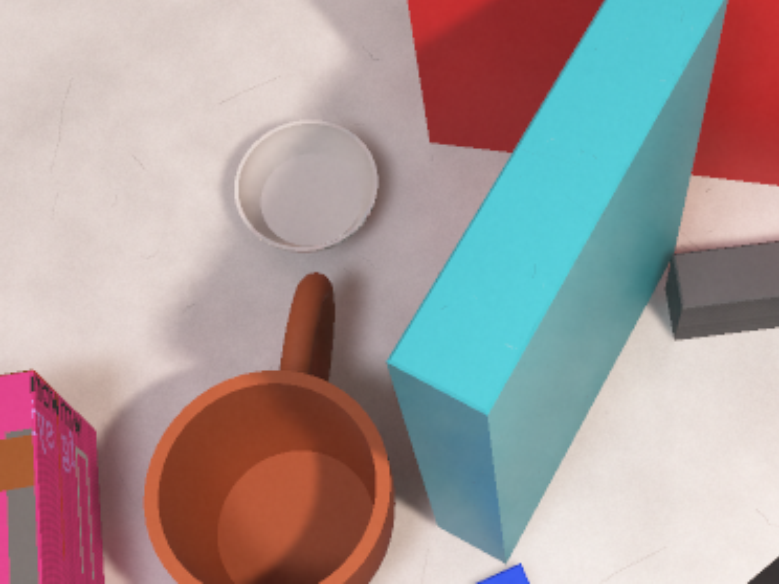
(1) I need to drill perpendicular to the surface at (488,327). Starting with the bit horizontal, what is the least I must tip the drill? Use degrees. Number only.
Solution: 90
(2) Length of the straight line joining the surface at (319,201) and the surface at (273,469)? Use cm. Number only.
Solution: 9.8
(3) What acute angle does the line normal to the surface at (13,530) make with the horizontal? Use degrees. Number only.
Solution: 90
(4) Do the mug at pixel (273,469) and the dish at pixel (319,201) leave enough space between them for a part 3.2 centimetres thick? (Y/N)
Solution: N.
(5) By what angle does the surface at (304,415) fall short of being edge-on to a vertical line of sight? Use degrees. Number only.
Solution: 5
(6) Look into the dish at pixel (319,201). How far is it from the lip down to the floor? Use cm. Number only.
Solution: 1.3
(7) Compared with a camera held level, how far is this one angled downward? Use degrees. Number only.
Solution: 69
